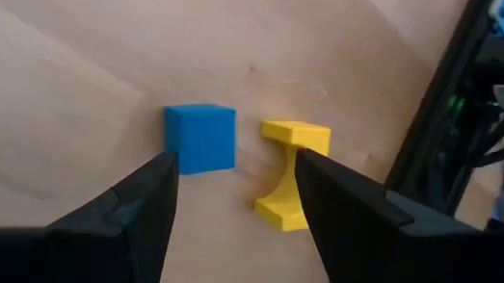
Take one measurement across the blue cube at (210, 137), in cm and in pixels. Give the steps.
Physical span ≈ 3.6 cm
Edge pixels: (166, 140), (235, 136)
Apparent span = √((235 - 166)² + (140 - 136)²) = 69 px
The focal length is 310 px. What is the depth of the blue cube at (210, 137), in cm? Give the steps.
Distance from the camera = focal length × physical span / apparent span = 310 × 3.6 / 69 = 16.2 cm
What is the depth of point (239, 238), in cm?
20.6
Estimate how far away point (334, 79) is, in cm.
22.3
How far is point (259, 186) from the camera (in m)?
0.206
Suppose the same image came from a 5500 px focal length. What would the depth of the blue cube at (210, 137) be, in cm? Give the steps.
Distance from the camera = focal length × physical span / apparent span = 5500 × 3.6 / 69 = 287.0 cm
